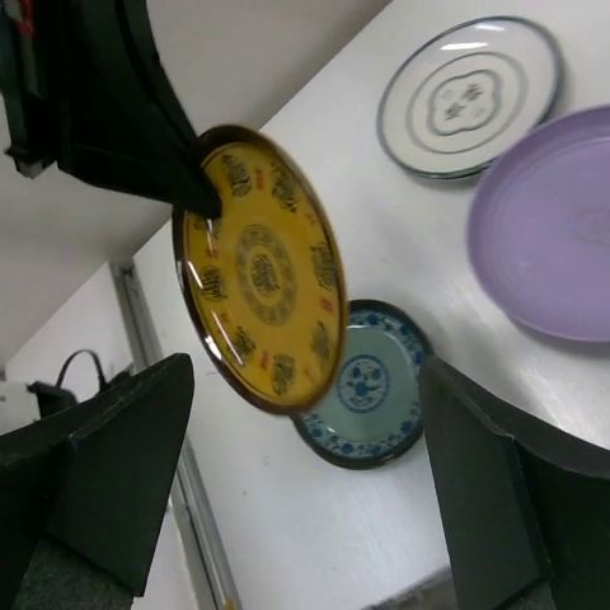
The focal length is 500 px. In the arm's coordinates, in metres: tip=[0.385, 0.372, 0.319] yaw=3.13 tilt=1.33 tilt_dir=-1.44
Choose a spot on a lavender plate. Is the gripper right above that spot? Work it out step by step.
Lavender plate: pixel (599, 223)
Spot straight below the gripper: (513, 461)
Error right in the picture ≈ 0.095 m
Error up in the picture ≈ 0.173 m
Picture right, in the arm's axes = (cos(yaw), sin(yaw)) = (cos(3.13), sin(3.13)) = (-1.000, 0.012)
Picture up, in the arm's axes = (-sin(yaw), cos(yaw)) = (-0.012, -1.000)
Move = error right * picture right + error up * picture up = 0.095 * (-1.000, 0.012) + 0.173 * (-0.012, -1.000) = (-0.097, -0.172) m
New position = tip + move = (0.385, 0.372) + (-0.097, -0.172) = (0.288, 0.200) m
Distance to move = sqrt((-0.097)^2 + (-0.172)^2) = 0.197 m
Lined up (within 0.02 m)? 0.197 >= 0.02, so no
